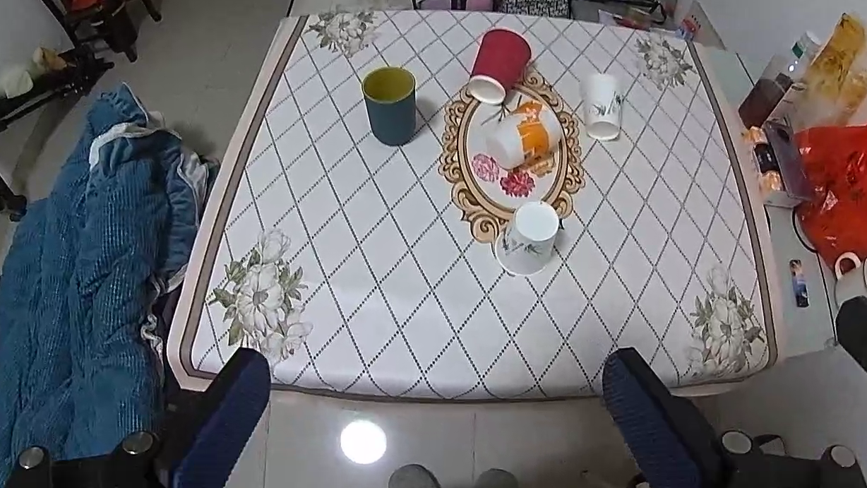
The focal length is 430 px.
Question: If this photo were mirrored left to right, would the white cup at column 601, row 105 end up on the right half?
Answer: no

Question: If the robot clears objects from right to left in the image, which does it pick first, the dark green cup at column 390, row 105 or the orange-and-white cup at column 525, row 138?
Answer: the orange-and-white cup

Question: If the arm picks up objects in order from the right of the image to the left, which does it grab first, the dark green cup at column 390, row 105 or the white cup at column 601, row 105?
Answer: the white cup

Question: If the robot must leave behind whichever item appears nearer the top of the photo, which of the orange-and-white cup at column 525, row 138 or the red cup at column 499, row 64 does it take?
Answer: the orange-and-white cup

